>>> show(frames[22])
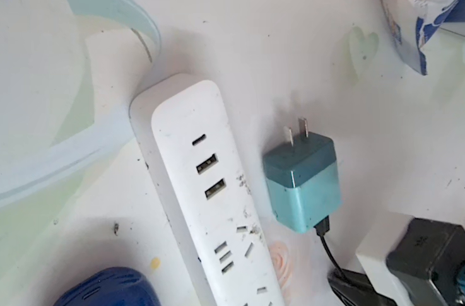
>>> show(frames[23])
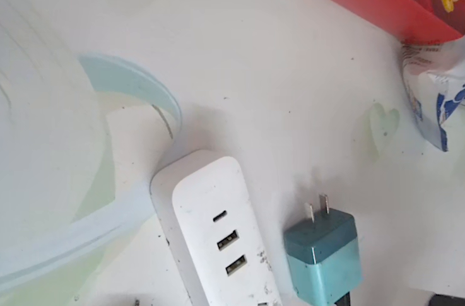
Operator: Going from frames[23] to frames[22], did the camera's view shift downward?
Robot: Yes.
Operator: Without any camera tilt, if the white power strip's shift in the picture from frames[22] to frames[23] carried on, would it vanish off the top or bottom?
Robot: Bottom.
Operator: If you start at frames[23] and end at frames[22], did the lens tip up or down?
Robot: Down.
